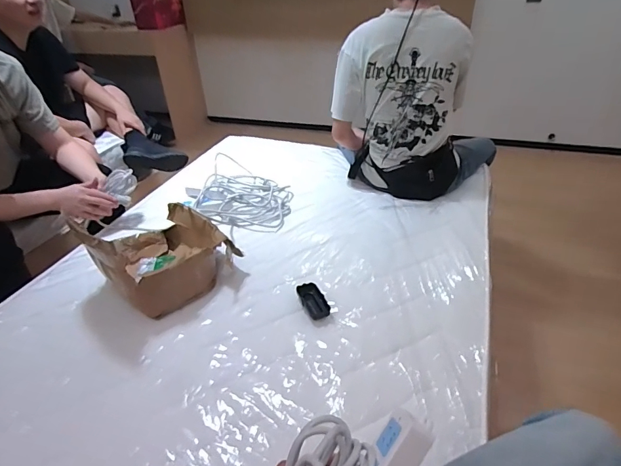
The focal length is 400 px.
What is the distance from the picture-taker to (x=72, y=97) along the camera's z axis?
2089 mm

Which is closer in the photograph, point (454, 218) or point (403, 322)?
point (403, 322)

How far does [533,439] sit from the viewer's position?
0.456 meters

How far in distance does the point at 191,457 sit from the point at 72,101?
2018 millimetres

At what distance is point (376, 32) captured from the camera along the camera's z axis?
124.9 centimetres

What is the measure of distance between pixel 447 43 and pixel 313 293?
852 mm

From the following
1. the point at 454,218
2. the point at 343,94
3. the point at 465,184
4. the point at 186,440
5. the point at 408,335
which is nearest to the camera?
the point at 186,440

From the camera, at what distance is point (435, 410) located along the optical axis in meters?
0.721

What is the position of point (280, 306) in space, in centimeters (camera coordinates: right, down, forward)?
(-7.1, 17.8, 97.1)

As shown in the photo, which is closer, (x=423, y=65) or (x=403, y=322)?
(x=403, y=322)

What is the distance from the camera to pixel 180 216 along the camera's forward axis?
3.757 feet

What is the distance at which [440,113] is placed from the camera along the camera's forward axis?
51.34 inches

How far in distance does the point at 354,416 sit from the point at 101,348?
0.578 meters

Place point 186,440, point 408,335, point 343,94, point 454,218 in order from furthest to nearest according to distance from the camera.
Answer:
point 343,94, point 454,218, point 408,335, point 186,440

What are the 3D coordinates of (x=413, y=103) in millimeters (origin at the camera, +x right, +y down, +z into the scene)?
(324, -405, 1287)

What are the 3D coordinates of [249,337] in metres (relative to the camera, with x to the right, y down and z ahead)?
(-0.134, 0.232, 0.882)

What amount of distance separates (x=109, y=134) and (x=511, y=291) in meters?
2.152

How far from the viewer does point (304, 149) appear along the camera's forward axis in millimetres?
1866

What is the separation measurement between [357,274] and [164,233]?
0.556 m

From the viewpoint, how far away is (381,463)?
39.0 centimetres

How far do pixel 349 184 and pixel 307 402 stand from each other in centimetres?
93.6

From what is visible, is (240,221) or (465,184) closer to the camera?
(240,221)

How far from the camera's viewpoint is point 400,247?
1.134 metres
